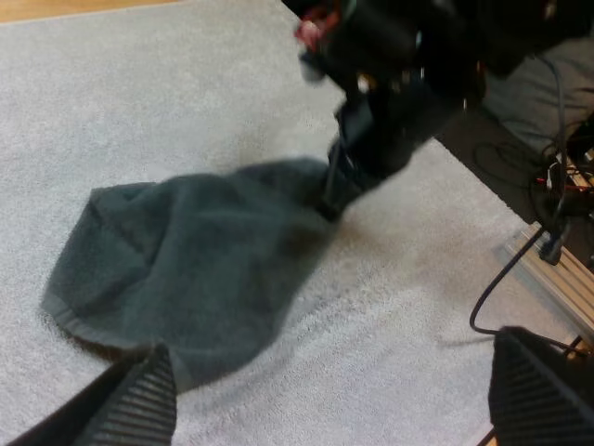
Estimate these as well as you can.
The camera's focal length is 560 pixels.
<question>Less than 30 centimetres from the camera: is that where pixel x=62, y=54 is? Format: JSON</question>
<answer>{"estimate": false}</answer>
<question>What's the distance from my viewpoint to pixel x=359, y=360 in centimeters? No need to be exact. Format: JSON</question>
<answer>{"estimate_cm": 50}</answer>
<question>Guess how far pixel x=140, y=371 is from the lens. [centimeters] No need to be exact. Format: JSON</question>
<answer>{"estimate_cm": 9}</answer>
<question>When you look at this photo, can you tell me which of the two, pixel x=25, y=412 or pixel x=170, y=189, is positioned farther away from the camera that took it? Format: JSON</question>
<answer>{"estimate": "pixel x=170, y=189"}</answer>
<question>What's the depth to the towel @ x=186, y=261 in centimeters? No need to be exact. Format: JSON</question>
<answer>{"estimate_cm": 49}</answer>
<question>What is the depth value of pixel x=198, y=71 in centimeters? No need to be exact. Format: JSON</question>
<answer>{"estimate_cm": 70}</answer>
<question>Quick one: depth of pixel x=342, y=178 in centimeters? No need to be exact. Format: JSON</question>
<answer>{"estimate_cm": 45}</answer>
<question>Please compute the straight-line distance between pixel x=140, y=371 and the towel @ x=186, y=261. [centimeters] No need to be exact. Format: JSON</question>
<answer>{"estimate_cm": 41}</answer>
